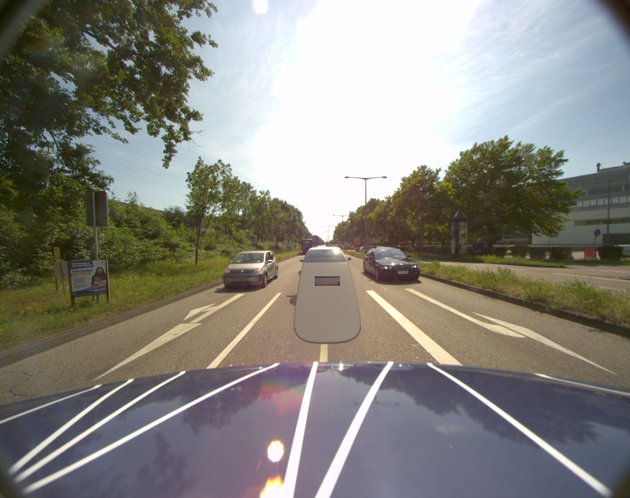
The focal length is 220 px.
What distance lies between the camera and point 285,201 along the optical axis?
139ft

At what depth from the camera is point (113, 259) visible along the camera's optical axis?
1208cm

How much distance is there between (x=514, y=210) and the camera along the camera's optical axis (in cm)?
2748

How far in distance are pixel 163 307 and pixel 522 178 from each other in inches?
1352

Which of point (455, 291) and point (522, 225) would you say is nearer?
point (455, 291)

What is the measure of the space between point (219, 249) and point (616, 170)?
121448mm

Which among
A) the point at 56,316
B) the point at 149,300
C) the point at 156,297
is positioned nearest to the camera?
the point at 56,316

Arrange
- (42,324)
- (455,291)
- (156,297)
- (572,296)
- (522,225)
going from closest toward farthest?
(42,324)
(572,296)
(156,297)
(455,291)
(522,225)

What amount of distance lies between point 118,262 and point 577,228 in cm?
9974

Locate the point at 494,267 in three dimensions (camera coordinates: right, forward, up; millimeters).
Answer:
(13379, 16604, -1189)

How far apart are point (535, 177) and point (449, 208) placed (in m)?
10.2

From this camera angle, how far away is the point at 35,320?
15.9 feet

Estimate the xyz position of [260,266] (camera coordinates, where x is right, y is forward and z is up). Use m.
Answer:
(-2.29, 9.11, -0.61)

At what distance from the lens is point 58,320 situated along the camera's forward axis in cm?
433

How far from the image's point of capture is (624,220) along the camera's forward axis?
5661cm

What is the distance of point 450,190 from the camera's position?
99.0 ft

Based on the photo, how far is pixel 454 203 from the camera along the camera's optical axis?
93.0ft

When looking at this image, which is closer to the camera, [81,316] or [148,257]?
[81,316]

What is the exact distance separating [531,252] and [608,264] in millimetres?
8046

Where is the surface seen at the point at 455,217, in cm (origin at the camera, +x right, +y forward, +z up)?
(1483, 2352, 357)

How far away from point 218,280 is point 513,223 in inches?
1265

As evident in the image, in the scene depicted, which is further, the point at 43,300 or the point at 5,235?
the point at 5,235

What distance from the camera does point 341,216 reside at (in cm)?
6149
